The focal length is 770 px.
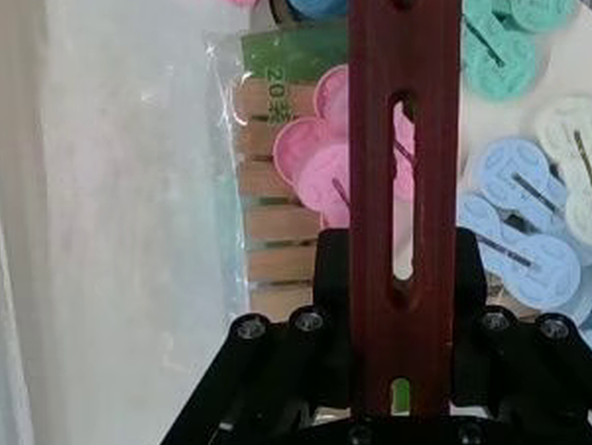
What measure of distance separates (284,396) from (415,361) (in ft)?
0.09

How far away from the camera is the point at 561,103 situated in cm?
25.1

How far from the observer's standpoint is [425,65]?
5.39 inches

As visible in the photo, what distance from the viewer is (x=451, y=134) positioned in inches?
5.50

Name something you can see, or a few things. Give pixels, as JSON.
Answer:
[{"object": "basket", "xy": [14, 93]}]

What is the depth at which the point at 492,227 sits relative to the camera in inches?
10.34

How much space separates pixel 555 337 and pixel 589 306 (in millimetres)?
128

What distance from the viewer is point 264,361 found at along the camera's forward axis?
152 millimetres

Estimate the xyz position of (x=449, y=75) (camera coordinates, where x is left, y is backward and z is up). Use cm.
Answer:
(-2.8, -13.7, 2.7)

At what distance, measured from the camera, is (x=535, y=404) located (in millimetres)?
142

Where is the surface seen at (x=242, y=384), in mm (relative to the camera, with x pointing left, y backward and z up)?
(10, -147, -30)

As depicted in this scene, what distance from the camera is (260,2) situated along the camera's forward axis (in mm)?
274

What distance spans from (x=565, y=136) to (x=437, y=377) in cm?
13.1

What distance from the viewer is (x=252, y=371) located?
150 millimetres
